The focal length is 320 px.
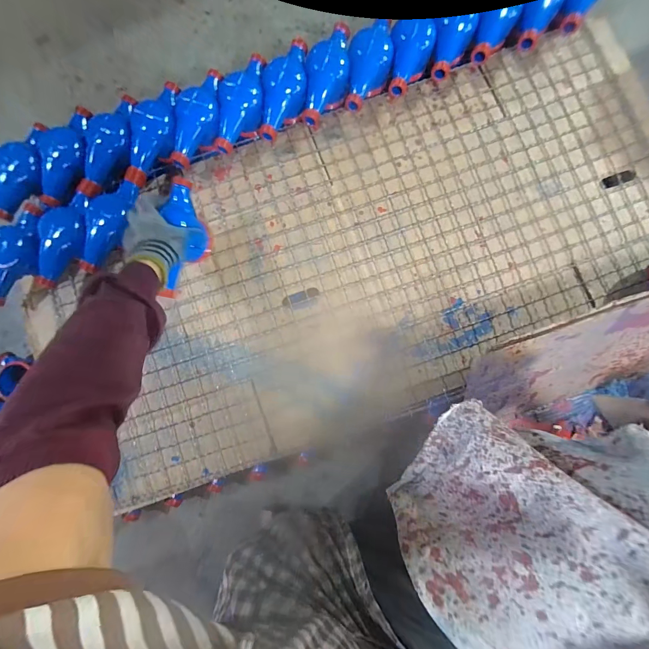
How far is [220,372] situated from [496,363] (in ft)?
1.564

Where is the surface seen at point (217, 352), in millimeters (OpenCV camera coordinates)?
(-201, 53, 608)

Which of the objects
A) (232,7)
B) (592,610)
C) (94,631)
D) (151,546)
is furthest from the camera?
(232,7)

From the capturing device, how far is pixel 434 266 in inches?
24.05

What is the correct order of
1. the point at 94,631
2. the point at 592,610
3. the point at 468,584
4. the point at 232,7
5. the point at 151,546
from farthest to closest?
the point at 232,7 → the point at 151,546 → the point at 468,584 → the point at 592,610 → the point at 94,631

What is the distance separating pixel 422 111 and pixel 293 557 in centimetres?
76.4

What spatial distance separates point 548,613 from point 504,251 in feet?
1.750

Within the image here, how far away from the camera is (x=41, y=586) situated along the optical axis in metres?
0.151

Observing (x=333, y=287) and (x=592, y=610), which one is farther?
(x=333, y=287)

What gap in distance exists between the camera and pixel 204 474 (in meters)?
0.587

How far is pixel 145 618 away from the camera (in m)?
0.170

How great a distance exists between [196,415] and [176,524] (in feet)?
0.919

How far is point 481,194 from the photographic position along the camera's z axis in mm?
617

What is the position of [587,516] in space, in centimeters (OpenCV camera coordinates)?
(22.0, 16.1, 27.1)

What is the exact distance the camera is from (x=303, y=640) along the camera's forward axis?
0.225 metres

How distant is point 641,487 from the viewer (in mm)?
277

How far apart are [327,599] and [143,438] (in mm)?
437

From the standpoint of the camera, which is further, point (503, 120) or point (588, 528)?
point (503, 120)

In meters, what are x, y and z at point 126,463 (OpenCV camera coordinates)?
(-0.367, 0.258, 0.599)

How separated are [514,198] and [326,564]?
66.9 cm

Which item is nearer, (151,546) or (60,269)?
(60,269)

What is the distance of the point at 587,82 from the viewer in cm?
62.7

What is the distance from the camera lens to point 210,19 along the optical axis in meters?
0.766
